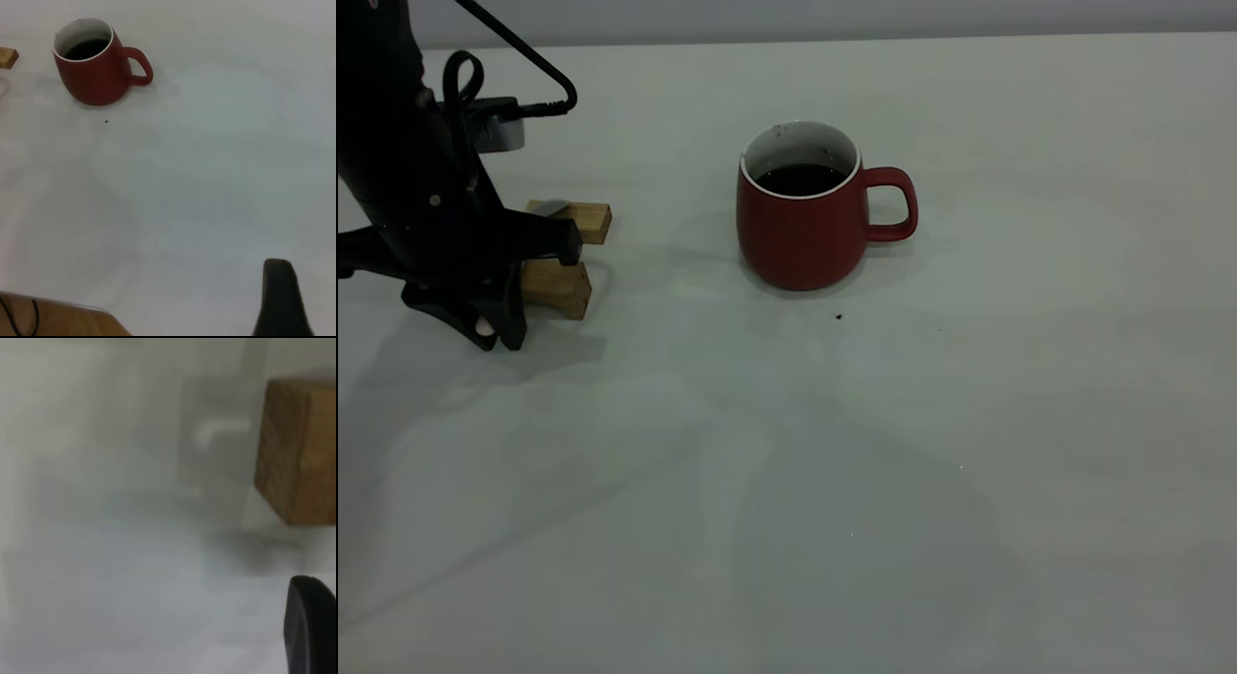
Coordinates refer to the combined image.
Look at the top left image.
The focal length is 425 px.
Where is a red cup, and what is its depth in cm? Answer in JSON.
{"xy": [93, 74], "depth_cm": 54.4}
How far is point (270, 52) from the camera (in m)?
0.649
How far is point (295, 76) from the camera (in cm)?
62.2
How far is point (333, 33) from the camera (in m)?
0.664
